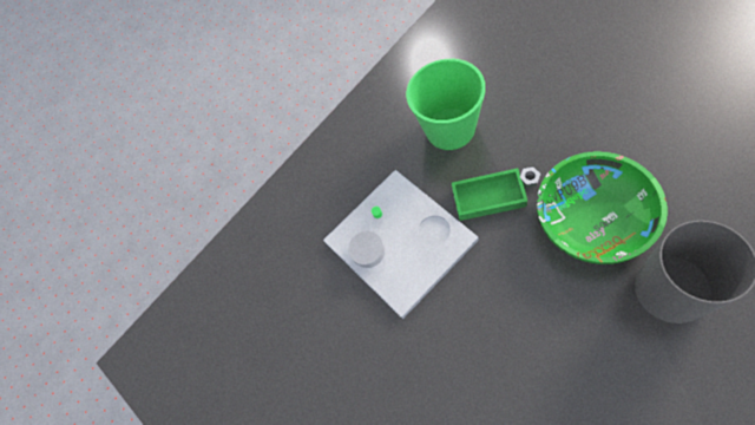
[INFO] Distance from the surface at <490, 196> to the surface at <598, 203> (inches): 4.6
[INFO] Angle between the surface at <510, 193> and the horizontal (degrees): 0
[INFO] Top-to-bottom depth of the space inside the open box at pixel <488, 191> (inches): 0.5
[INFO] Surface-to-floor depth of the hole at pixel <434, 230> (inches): 0.2
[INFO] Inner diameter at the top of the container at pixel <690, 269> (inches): 2.7
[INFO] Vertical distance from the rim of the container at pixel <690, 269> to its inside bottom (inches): 3.5
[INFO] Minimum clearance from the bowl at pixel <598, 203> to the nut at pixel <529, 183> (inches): 0.6
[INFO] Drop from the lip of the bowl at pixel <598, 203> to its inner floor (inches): 1.3
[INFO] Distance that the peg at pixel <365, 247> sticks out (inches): 0.6
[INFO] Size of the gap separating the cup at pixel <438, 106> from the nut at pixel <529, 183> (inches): 2.9
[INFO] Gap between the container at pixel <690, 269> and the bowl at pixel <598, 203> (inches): 0.2
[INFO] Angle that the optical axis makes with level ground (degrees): 64
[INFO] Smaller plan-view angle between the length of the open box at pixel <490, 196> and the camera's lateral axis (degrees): 8
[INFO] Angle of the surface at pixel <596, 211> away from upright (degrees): 90
